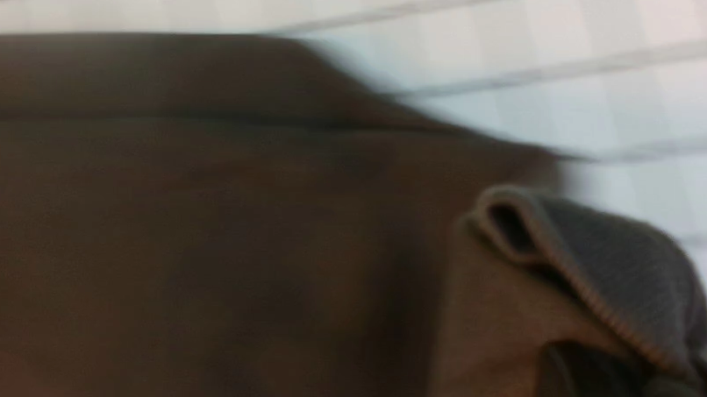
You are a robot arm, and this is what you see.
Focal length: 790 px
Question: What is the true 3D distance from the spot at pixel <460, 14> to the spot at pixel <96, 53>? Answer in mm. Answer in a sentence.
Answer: That's roughly 171 millimetres.

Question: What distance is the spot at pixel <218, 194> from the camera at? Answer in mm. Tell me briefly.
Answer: 356 millimetres, roughly.

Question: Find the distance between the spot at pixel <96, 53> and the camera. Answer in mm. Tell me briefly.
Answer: 373 millimetres, roughly.

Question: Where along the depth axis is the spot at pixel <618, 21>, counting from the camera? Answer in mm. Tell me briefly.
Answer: Roughly 346 millimetres from the viewpoint.

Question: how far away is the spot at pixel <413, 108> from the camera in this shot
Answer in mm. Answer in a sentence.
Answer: That's 354 millimetres.

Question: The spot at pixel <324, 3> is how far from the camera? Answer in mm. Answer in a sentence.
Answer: The depth is 363 millimetres.

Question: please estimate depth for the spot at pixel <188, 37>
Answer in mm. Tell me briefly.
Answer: Depth: 369 millimetres.

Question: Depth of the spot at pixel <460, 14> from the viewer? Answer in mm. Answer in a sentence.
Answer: The depth is 356 millimetres.

